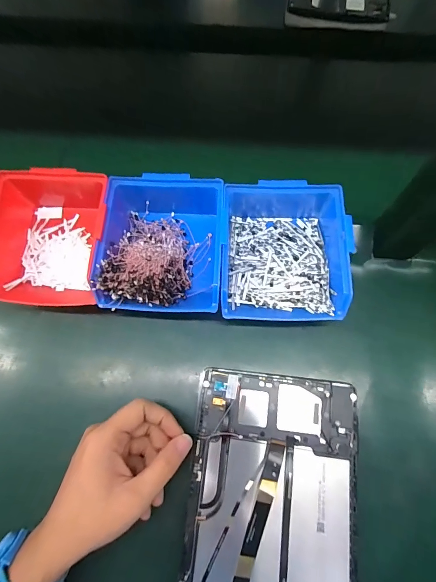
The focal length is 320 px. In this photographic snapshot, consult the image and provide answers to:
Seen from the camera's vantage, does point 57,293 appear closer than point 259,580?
No

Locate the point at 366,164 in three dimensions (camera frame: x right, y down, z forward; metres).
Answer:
(0.322, -0.273, 0.689)

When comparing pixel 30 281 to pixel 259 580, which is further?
pixel 30 281

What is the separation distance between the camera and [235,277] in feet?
1.137

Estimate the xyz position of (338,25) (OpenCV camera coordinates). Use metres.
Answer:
(0.193, -0.425, 0.511)

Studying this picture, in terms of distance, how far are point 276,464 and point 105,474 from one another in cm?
14.8

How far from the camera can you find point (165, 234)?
0.374 m

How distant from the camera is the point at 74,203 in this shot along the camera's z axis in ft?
1.289

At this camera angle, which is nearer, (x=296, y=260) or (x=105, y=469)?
(x=105, y=469)

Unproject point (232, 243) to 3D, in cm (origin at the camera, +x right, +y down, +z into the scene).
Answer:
(1.7, -5.5, 36.8)

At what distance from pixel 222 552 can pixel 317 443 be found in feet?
0.409

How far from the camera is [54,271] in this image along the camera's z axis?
364 mm

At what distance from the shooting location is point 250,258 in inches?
13.98

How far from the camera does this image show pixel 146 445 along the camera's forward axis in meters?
0.301

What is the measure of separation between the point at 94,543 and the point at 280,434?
174mm

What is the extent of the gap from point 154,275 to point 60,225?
0.161m

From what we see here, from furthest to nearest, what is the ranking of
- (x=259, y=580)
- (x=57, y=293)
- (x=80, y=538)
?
(x=57, y=293)
(x=259, y=580)
(x=80, y=538)

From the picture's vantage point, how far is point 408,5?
90.4cm

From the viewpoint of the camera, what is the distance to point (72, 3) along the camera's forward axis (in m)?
0.973

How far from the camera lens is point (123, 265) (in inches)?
11.97

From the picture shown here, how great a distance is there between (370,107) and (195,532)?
76.6cm

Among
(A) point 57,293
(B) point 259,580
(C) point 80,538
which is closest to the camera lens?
(C) point 80,538

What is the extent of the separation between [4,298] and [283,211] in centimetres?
32.4
